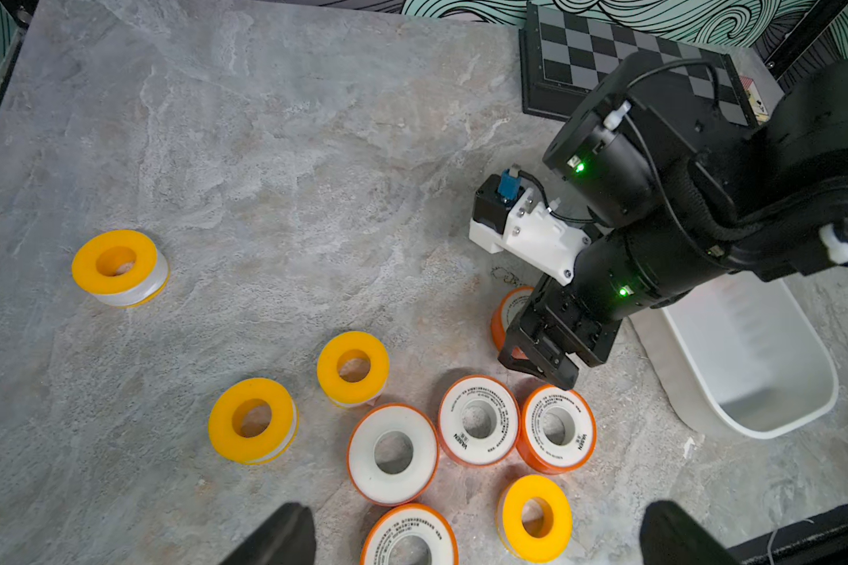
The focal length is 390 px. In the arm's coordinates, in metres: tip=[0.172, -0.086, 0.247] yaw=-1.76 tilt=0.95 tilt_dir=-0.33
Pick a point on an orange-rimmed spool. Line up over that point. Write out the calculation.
Orange-rimmed spool: at (408, 563)
Going straight down, the gripper lands at: (419, 507)
Offset right in the image ≈ -0.004 m
Offset up in the image ≈ -0.036 m
Image right, in the arm's axes = (cos(yaw), sin(yaw)) = (cos(-1.76), sin(-1.76)) = (-0.188, -0.982)
Image up, in the arm's axes = (-sin(yaw), cos(yaw)) = (0.982, -0.188)
Move = offset right · image right + offset up · image up = -0.004 · (-0.188, -0.982) + (-0.036) · (0.982, -0.188) = (-0.035, 0.011) m
New position = tip + move = (0.172, -0.086) + (-0.035, 0.011) = (0.137, -0.075) m
Distance to move = √((-0.035)² + 0.011²) = 0.037 m
Lined up already (within 0.02 m)? 0.037 ≥ 0.02, so no
